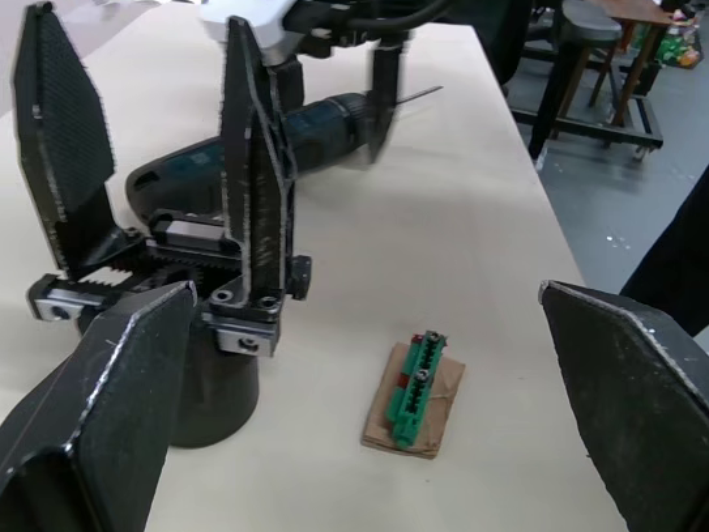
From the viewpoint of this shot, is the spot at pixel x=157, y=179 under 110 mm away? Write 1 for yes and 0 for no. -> 0
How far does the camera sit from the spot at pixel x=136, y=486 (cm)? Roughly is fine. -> Around 7 cm
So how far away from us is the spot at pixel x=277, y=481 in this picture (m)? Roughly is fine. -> Around 0.18 m
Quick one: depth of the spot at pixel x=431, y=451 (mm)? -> Around 188 mm
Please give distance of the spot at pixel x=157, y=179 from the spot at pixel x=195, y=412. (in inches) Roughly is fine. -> Around 6 in
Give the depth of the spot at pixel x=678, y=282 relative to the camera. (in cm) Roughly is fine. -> Around 89 cm
